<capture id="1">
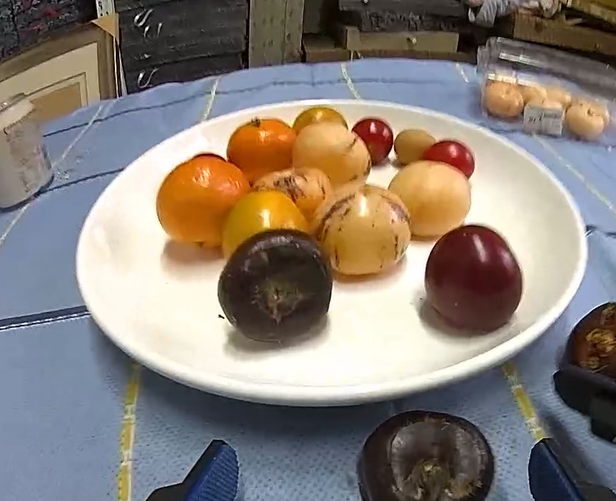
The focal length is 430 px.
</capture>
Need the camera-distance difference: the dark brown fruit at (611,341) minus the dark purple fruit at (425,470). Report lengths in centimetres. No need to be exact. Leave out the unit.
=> 2
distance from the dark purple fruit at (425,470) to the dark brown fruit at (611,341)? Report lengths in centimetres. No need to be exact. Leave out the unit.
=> 9
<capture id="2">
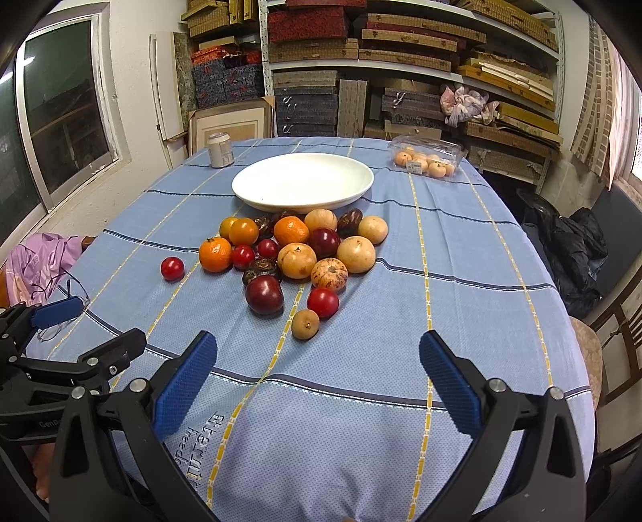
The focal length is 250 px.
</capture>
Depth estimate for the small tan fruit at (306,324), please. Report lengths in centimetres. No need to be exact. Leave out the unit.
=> 22
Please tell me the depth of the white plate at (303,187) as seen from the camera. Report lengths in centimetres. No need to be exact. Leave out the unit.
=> 45
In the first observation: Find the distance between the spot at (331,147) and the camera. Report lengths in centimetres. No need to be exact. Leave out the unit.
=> 22
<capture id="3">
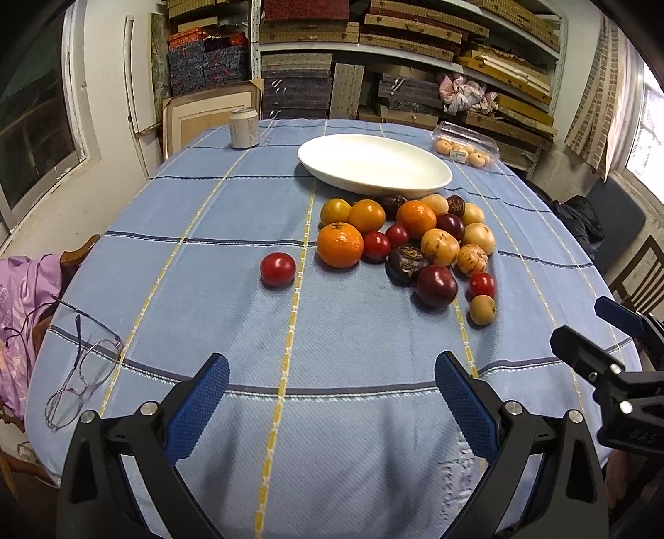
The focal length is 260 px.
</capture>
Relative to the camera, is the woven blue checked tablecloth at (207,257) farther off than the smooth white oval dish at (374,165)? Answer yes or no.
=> No.
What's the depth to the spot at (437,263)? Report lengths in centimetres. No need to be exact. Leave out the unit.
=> 25
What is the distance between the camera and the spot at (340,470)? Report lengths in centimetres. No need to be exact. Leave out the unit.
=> 14
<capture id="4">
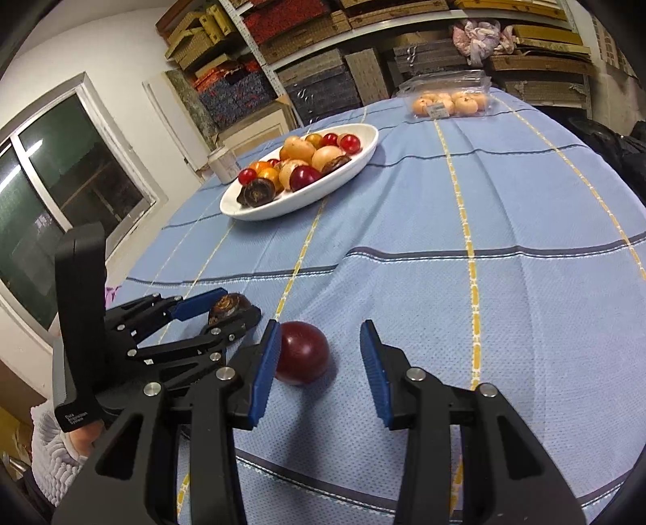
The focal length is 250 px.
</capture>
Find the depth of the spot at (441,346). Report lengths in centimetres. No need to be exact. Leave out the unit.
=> 12
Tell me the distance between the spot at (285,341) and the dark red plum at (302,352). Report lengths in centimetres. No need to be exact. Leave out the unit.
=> 1
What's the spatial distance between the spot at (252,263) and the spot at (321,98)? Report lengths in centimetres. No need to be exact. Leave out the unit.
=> 136
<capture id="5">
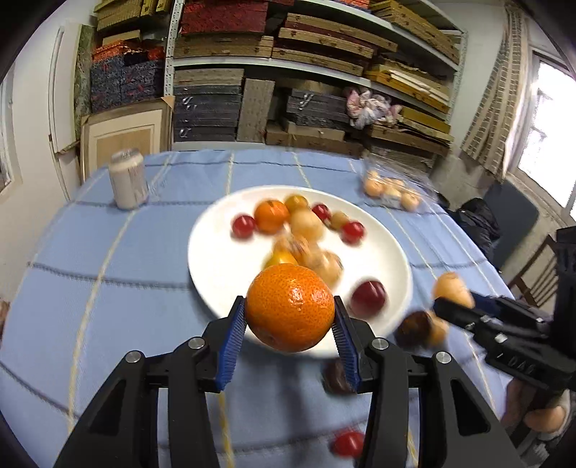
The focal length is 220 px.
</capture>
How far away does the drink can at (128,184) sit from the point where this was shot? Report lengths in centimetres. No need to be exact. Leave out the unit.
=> 27
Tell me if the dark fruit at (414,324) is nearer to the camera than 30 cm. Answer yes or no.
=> Yes.
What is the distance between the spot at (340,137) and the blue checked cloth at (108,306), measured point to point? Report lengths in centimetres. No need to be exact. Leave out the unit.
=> 139
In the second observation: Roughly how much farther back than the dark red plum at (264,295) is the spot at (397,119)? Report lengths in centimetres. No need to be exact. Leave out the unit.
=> 97
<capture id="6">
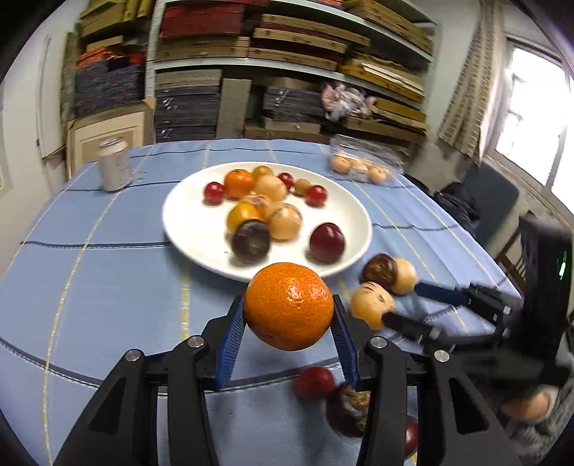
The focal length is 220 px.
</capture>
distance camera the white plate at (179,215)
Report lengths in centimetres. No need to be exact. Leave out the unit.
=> 24
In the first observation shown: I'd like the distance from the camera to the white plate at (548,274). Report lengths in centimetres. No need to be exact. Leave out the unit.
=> 17
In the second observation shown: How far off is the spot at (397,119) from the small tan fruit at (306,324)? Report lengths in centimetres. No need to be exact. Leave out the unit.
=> 142
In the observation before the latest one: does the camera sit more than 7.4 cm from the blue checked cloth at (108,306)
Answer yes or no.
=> Yes.
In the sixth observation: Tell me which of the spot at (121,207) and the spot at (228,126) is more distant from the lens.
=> spot at (228,126)
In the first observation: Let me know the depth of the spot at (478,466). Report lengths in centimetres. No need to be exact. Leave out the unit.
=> 11
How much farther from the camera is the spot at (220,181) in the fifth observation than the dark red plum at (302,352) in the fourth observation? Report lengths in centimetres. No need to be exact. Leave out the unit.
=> 27
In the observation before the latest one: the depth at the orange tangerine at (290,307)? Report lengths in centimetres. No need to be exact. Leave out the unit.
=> 10
